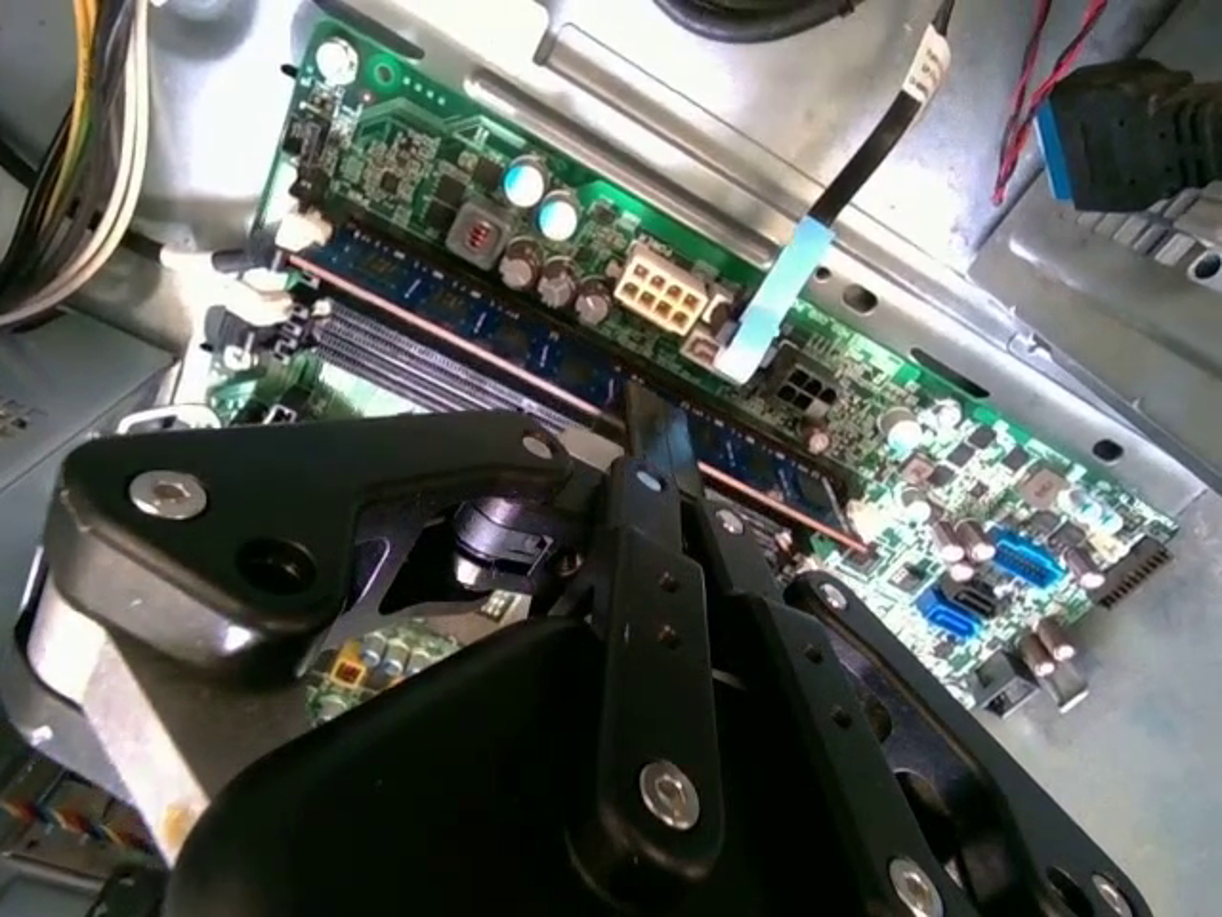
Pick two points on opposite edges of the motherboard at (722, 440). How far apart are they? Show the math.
Actual size: about 23.9 cm
Endpoints: (262, 210), (1077, 618)
Size in pixels = sqrt((1077 - 262)^2 + (618 - 210)^2) = 911 px
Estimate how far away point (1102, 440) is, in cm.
20.0
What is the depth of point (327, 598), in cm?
6.9
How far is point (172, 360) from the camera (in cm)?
18.9
